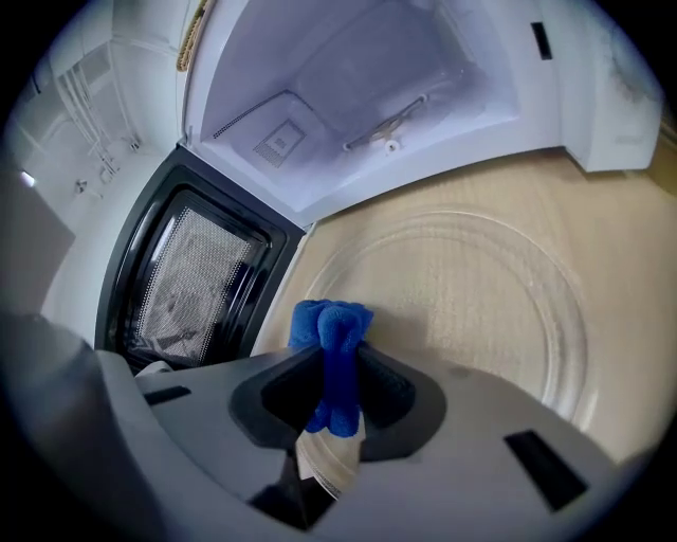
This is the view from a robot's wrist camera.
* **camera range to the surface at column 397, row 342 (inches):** 4.1
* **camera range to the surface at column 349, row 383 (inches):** 3.7
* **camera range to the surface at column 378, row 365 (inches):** 3.1
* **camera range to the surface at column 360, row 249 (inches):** 6.9
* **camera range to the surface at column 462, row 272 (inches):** 3.7
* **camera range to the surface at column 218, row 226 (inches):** 7.6
